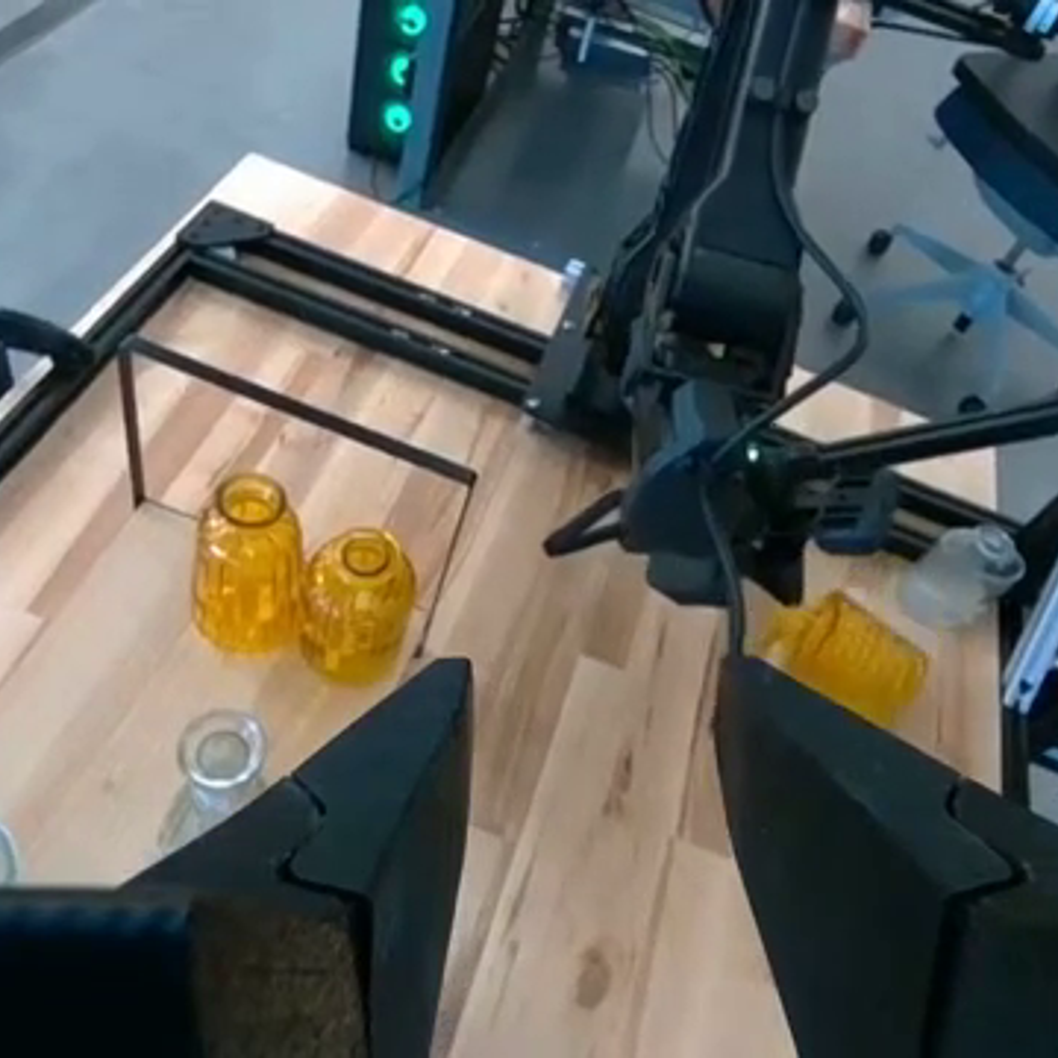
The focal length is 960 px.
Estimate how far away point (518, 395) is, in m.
0.783
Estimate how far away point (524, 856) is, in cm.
56.9
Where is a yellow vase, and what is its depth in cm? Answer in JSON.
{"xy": [251, 548], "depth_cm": 49.1}
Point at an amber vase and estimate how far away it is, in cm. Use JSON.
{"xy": [830, 645], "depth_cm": 65.5}
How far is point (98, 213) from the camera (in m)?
2.087
